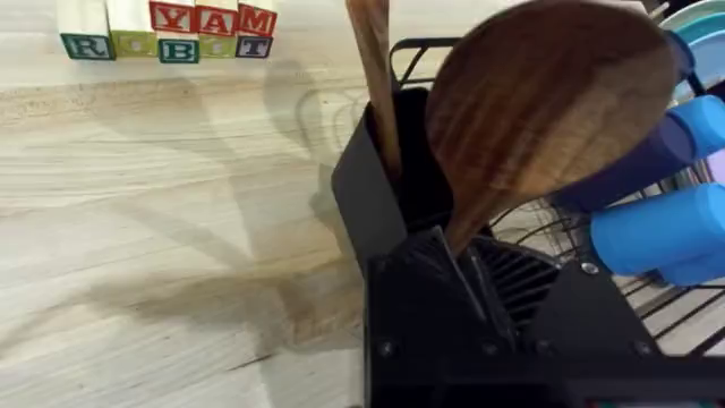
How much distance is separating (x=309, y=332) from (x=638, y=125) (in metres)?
0.247

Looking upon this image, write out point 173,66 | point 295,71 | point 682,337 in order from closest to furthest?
1. point 173,66
2. point 295,71
3. point 682,337

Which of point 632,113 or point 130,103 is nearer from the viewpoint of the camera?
point 632,113

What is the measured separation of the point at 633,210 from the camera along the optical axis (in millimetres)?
393

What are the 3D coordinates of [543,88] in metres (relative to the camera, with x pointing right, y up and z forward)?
(0.060, 0.039, 0.134)

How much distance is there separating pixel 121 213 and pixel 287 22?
0.231m

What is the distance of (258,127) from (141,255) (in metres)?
0.136

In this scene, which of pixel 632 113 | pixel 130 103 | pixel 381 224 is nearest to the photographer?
pixel 632 113

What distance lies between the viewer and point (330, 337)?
0.312 metres

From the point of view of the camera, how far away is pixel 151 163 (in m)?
0.304

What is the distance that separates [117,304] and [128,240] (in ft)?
0.140

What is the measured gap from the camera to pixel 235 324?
290mm

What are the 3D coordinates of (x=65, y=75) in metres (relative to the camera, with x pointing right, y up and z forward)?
(-0.215, 0.097, 0.301)

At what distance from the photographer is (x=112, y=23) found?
29.6 centimetres

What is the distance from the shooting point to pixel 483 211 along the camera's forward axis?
0.556ft

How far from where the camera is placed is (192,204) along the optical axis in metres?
0.306

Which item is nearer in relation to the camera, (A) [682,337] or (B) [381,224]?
(B) [381,224]

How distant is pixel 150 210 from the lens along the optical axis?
0.963ft

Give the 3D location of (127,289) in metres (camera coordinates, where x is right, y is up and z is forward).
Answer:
(-0.153, -0.054, 0.273)

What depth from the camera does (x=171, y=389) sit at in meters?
0.264

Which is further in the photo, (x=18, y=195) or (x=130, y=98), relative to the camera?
(x=130, y=98)

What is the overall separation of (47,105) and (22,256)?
10.8cm

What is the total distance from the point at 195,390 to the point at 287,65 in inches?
10.83
